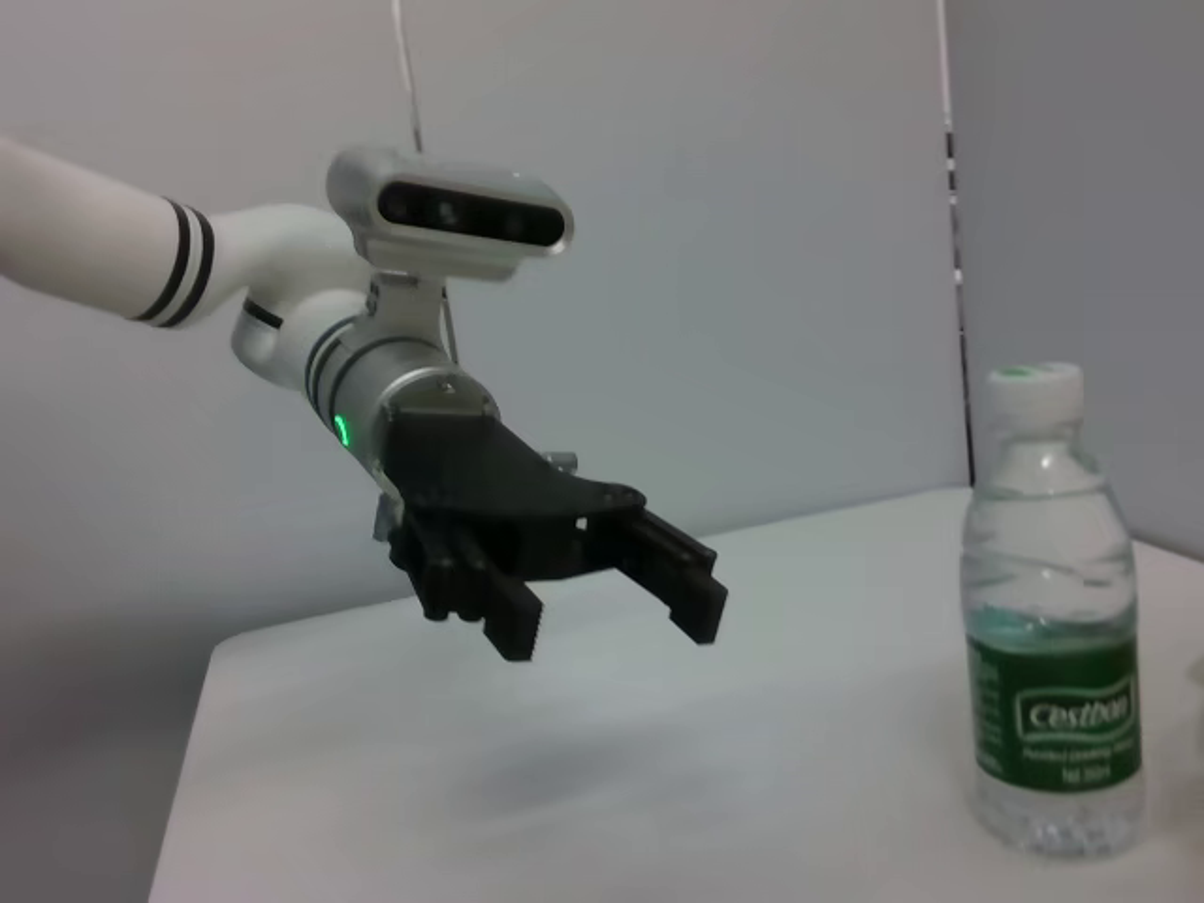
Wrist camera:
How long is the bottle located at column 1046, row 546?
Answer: 17.2 centimetres.
